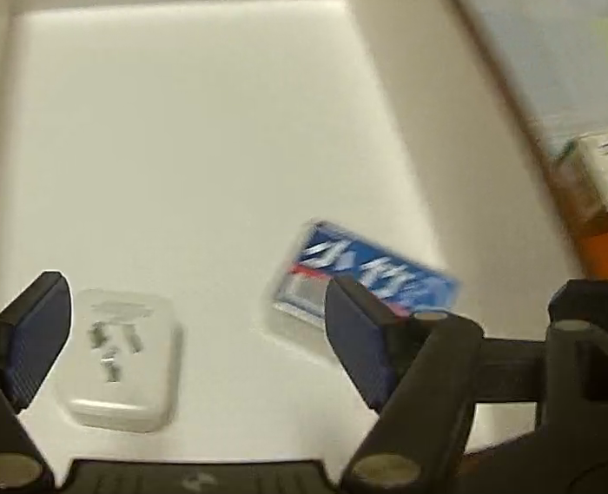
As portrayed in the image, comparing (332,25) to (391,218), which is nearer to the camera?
(391,218)

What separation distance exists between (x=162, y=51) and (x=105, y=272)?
0.160 m

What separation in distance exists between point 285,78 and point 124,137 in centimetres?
11.0

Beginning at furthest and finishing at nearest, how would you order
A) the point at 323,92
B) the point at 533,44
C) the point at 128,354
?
the point at 533,44, the point at 323,92, the point at 128,354

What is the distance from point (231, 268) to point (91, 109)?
0.434 ft

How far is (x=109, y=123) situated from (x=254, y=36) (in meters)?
0.119

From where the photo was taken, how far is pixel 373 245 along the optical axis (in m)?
0.308

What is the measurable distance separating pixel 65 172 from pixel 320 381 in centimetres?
17.8

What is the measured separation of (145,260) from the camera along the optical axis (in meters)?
0.323

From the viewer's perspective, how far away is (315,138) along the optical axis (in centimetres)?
37.8

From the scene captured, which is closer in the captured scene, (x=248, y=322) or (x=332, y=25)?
(x=248, y=322)

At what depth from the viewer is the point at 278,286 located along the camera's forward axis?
29.8cm

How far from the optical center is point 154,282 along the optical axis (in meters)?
0.318

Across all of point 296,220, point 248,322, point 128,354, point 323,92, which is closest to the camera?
point 128,354

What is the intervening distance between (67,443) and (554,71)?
15.60 inches

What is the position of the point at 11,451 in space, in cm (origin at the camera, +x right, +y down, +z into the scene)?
(-3.1, 2.4, 6.5)

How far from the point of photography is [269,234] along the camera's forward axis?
1.117ft

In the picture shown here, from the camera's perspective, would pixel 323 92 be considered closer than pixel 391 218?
No

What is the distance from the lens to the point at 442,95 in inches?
12.47

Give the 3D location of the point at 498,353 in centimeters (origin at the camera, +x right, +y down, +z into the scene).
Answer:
(3.1, 1.8, 9.9)

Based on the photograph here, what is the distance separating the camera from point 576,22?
1.559 ft

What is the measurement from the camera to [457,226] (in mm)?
321

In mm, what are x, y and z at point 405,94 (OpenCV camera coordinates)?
(60, -87, 367)
